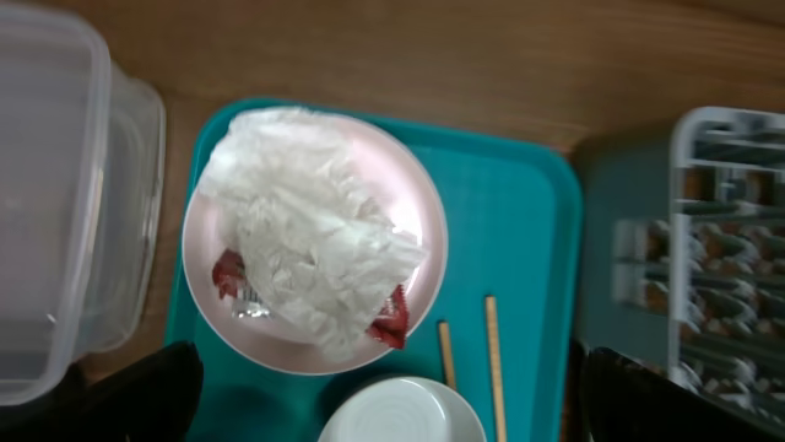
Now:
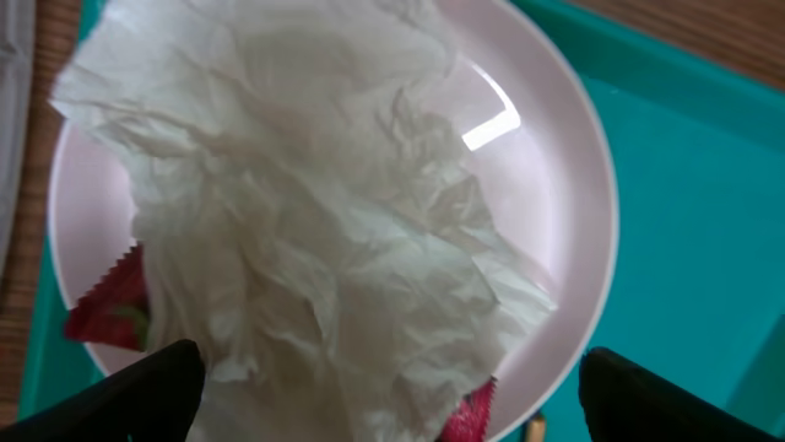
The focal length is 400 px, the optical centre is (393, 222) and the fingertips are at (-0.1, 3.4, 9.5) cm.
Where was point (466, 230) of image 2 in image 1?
[370, 216]
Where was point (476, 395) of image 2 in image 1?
[394, 294]
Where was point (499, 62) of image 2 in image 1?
[371, 146]
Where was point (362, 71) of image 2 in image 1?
[312, 160]
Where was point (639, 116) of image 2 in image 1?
[445, 158]
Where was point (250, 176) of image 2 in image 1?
[275, 205]
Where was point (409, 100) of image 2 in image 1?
[335, 169]
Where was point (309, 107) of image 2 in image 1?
[292, 178]
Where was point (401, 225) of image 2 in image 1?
[342, 218]
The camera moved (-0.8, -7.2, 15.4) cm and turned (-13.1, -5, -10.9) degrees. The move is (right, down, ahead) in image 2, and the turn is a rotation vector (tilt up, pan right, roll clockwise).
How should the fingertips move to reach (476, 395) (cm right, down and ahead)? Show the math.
In image 1: (394, 294)
Lens distortion: small
With the camera's turn undone = (394, 294) rotated by (13.1, 5, 10.9) degrees = (424, 205)
Disparity in y = 205 - 395 = -190 px
Pixels from centre = 205 - 222 = -17 px
Depth = (focal length × move down - pixels from centre × move ahead) / disparity = (400 × (-7.2) - (-17) × 15.4) / (-190) = (-2880 - (-261.8)) / (-190) = -2618.2 / (-190) = 13.8 cm
Right of the camera = (x - centre x) × depth / focal length = (476 - 393) × 13.8 / 400 = 2.9 cm
Down from the camera = (y - centre y) × depth / focal length = (395 - 222) × 13.8 / 400 = 6.0 cm
From the fingertips = (right, down, depth) - fingertips = (2.9, 6.0, 13.8) - (-0.1, 3.4, 9.5) = (3.0, 2.6, 4.3) cm
Is that point where the fingertips would close? no
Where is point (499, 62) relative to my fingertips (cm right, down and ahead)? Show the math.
In image 1: (371, 146)
Lens distortion: small
With the camera's turn undone = (371, 146) rotated by (13.1, 5, 10.9) degrees = (431, 46)
Disparity in x = 431 - 499 = -68 px
Pixels from centre = 431 - 393 = 38 px
Depth = (focal length × move right - pixels from centre × move ahead) / disparity = (400 × (-0.8) - 38 × 15.4) / (-68) = (-320 - 585.2) / (-68) = -905.2 / (-68) = 13.3 cm
Right of the camera = (x - centre x) × depth / focal length = (499 - 393) × 13.3 / 400 = 3.5 cm
Down from the camera = (y - centre y) × depth / focal length = (62 - 222) × 13.3 / 400 = -5.3 cm
From the fingertips = (right, down, depth) - fingertips = (3.5, -5.3, 13.3) - (-0.1, 3.4, 9.5) = (3.6, -8.7, 3.8) cm
Is that point where the fingertips would close? no
